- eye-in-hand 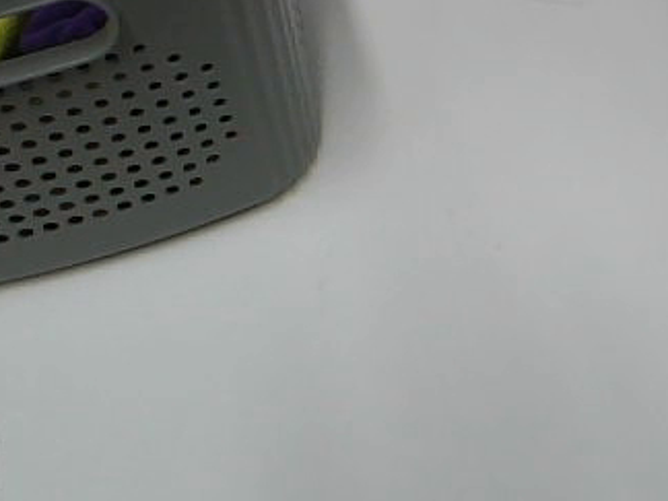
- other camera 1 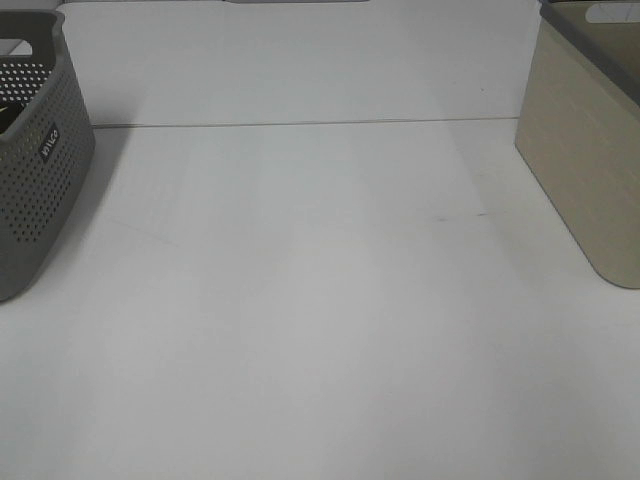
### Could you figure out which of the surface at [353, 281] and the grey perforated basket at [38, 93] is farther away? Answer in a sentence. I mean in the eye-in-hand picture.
For the surface at [353, 281] versus the grey perforated basket at [38, 93], the deeper object is the surface at [353, 281].

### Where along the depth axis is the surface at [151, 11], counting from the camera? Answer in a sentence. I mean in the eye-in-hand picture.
The distance between the lens and the surface at [151, 11] is 33 centimetres.

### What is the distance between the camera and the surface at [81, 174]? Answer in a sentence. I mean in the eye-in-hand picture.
From where the picture was taken, the surface at [81, 174] is about 39 centimetres away.

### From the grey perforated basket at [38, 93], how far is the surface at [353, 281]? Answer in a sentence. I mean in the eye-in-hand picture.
The distance of the grey perforated basket at [38, 93] from the surface at [353, 281] is about 15 centimetres.

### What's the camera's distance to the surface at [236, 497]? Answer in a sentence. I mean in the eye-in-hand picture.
Measured from the camera, the surface at [236, 497] is 38 centimetres away.

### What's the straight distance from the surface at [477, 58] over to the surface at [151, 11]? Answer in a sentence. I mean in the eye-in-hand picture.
Measured in 3D, the distance from the surface at [477, 58] to the surface at [151, 11] is 20 centimetres.

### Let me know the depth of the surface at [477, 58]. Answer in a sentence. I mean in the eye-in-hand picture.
From where the picture was taken, the surface at [477, 58] is about 48 centimetres away.

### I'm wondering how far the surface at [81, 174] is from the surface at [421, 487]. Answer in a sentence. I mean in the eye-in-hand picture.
From the surface at [421, 487] to the surface at [81, 174] it is 17 centimetres.

